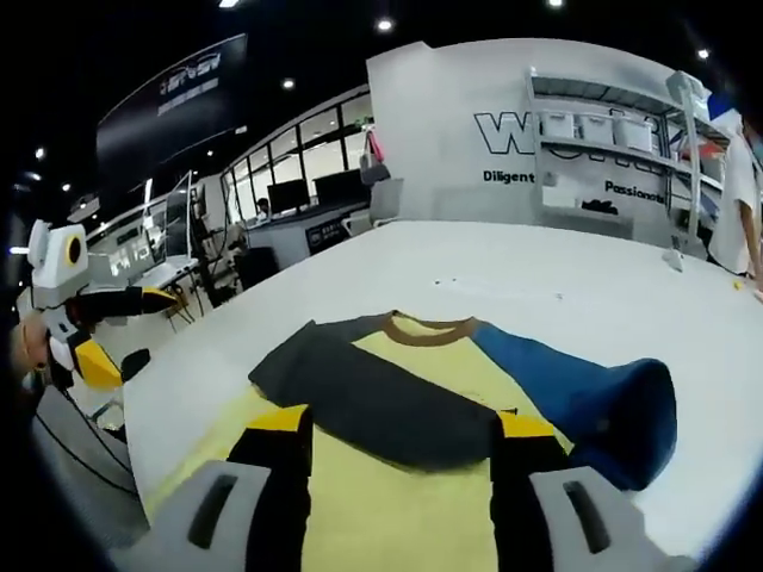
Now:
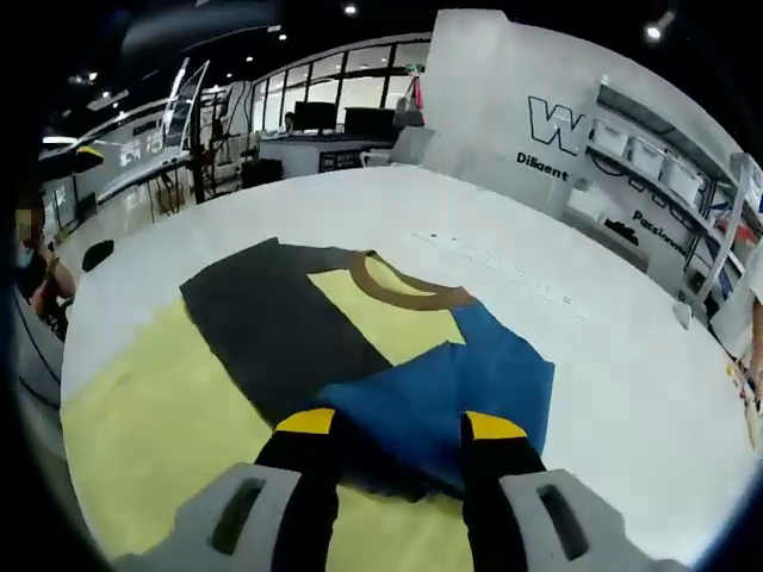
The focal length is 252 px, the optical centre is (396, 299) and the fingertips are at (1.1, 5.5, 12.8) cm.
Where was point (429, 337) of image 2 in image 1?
[463, 362]
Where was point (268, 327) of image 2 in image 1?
[342, 387]
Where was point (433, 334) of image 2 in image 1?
[464, 359]
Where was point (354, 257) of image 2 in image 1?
[383, 320]
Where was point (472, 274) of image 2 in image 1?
[478, 304]
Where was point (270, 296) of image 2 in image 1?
[331, 365]
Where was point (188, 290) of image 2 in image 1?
[259, 377]
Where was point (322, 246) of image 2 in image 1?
[353, 317]
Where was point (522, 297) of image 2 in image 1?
[528, 305]
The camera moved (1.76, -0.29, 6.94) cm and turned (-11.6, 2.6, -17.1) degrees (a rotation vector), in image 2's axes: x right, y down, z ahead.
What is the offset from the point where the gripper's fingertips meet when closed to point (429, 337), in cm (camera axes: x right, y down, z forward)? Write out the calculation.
In image 1: (463, 362)
Lens distortion: too large to triangulate
Estimated depth ≈ 21.2 cm
Right of the camera = (x − centre x) × depth ÷ focal length = (429 − 396) × 21.2 ÷ 252 = 2.8 cm
Down from the camera = (y − centre y) × depth ÷ focal length = (337 − 299) × 21.2 ÷ 252 = 3.2 cm
Offset = (right, down, depth) − fingertips = (2.8, 3.2, 21.2) − (1.1, 5.5, 12.8) = (1.7, -2.3, 8.4) cm
Would closing now pinch that exact spot? no
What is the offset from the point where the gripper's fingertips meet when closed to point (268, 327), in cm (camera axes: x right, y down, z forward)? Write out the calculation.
In image 1: (342, 387)
Lens distortion: too large to triangulate
Estimated depth ≈ 19.2 cm
Right of the camera ≈ -10.8 cm
Down from the camera ≈ 2.4 cm
Offset = (right, down, depth) − fingertips = (-10.8, 2.4, 19.2) − (1.1, 5.5, 12.8) = (-11.9, -3.1, 6.4) cm
Would closing now pinch that exact spot? no
